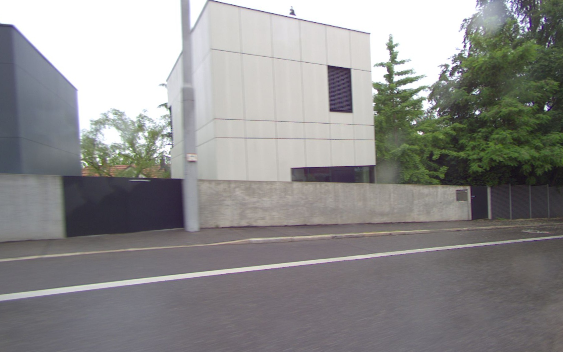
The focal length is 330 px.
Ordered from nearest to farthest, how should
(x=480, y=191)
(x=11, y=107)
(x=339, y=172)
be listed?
(x=11, y=107)
(x=339, y=172)
(x=480, y=191)

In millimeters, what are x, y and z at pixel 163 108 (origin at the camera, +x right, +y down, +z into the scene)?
(-9274, -5133, 26014)

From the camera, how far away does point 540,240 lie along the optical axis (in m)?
9.27

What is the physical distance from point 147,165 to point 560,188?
26.9 metres

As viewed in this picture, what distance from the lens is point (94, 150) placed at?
23.3 meters

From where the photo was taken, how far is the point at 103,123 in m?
23.7

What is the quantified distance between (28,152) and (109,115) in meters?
16.9

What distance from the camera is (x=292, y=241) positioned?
8.22 m

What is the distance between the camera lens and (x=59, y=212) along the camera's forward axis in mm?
7447

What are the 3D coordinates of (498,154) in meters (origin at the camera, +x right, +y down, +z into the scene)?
(9.60, -0.88, 14.34)

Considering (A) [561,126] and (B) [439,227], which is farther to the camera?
(A) [561,126]

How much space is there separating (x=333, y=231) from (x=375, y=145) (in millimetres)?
8812

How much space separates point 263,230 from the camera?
8904mm

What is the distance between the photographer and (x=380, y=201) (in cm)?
1219

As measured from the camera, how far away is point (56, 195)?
292 inches

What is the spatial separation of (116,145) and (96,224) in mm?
18894

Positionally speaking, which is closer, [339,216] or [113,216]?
[113,216]

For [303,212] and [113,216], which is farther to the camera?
[303,212]

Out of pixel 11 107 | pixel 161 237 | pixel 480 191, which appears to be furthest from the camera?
pixel 480 191

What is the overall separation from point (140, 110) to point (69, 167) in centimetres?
1350

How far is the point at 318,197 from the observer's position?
1089 centimetres

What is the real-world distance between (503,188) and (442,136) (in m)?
3.78

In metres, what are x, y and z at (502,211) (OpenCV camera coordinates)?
(10.94, 1.69, 15.97)
